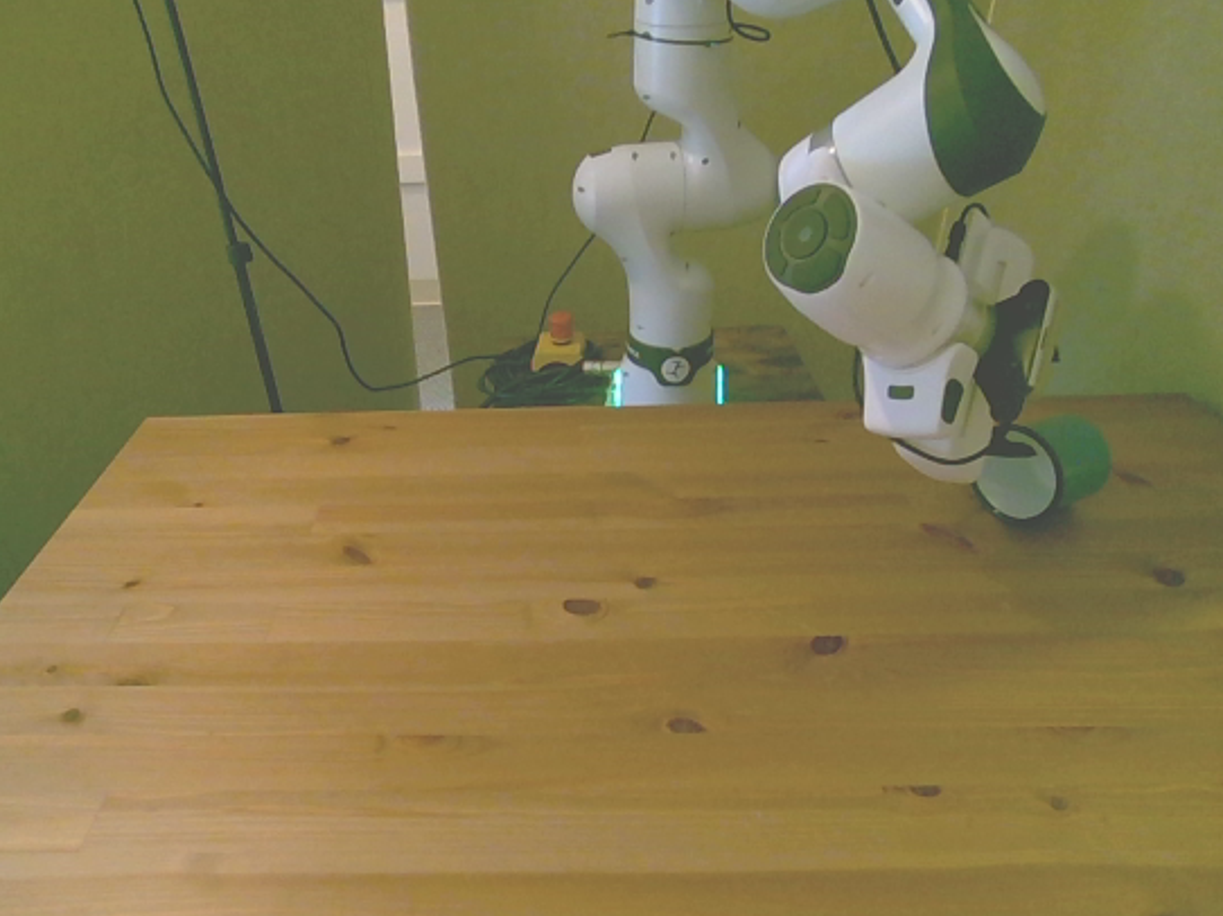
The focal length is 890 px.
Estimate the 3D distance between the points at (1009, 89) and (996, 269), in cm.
17.0
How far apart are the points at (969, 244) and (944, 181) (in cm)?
11.2
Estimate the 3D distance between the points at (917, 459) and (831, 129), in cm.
25.2
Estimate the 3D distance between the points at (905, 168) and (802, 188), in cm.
7.2
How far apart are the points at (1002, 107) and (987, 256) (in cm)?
14.6
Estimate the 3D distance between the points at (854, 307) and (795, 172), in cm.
11.6
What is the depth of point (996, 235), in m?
0.670
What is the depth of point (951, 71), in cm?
55.1
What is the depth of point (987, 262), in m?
0.667
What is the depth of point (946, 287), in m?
0.601
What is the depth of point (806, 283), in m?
0.569
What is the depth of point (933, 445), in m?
0.656
